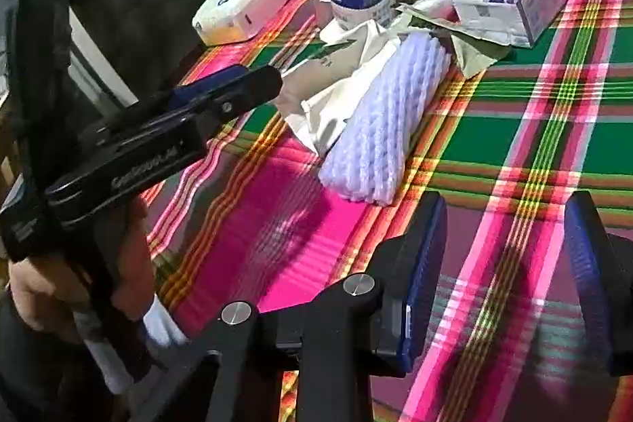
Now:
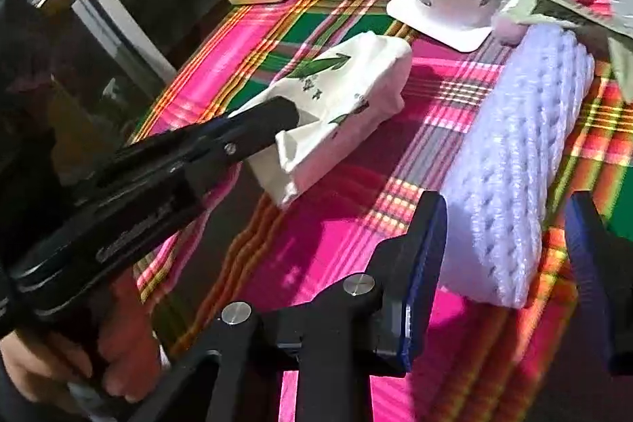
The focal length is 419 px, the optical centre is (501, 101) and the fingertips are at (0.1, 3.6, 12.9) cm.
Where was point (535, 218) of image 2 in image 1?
[401, 151]
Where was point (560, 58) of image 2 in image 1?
[425, 54]
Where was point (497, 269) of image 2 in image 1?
[374, 177]
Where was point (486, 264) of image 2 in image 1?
[362, 171]
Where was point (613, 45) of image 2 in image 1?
[454, 40]
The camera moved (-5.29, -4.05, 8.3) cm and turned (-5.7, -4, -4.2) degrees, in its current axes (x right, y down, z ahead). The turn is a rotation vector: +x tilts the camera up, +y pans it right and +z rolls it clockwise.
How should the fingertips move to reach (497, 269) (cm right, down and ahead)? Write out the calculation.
Match in image 1: (374, 177)
Lens distortion: small
With the camera's turn undone = (374, 177) rotated by (5.7, 4, 4.2) degrees = (403, 125)
Disparity in y = 125 - 269 = -144 px
Pixels from centre = 125 - 101 = 24 px
Depth = (focal length * move down - pixels from centre * move ahead) / disparity = (419 * (-4.05) - 24 * 8.3) / (-144) = (-1696.95 - 199.2) / (-144) = -1896.15 / (-144) = 13.2 cm
Right of the camera ~ -0.1 cm
Down from the camera ~ 5.6 cm
Offset = (right, down, depth) - fingertips = (-0.1, 5.6, 13.2) - (0.1, 3.6, 12.9) = (-0.2, 2.0, 0.3) cm
If I closed now, would that point be between the fingertips? no
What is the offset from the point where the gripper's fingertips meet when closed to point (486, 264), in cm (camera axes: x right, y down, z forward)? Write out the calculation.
Match in image 1: (362, 171)
Lens distortion: small
With the camera's turn undone = (362, 171) rotated by (5.7, 4, 4.2) degrees = (392, 119)
Disparity in y = 119 - 264 = -145 px
Pixels from centre = 119 - 101 = 18 px
Depth = (focal length * move down - pixels from centre * move ahead) / disparity = (419 * (-4.05) - 18 * 8.3) / (-145) = (-1696.95 - 149.4) / (-145) = -1846.35 / (-145) = 12.7 cm
Right of the camera ~ -0.5 cm
Down from the camera ~ 5.3 cm
Offset = (right, down, depth) - fingertips = (-0.5, 5.3, 12.7) - (0.1, 3.6, 12.9) = (-0.6, 1.7, -0.2) cm
If I closed now, would that point be between the fingertips? maybe
